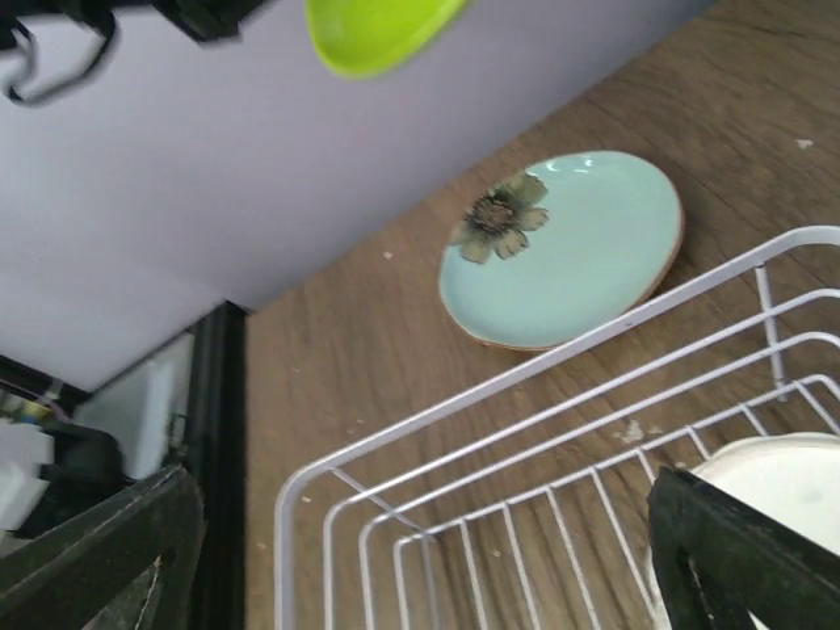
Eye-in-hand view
Query: To move the plate at column 605, row 248 onto the spot where the dish at column 782, row 475 is, which way and how far in camera left/right, up/down and forward/back? Give it in millimeters. Use signs: + is right and up and forward.
Result: (+9, -121, -184)
Query: Picture-wise, does getting the rack at column 579, row 571 to the dish at column 782, row 475 require moving it down or up?
Result: up
Query: Which way — left or right — should the gripper slide to avoid the rack at column 579, row 571?
Result: left
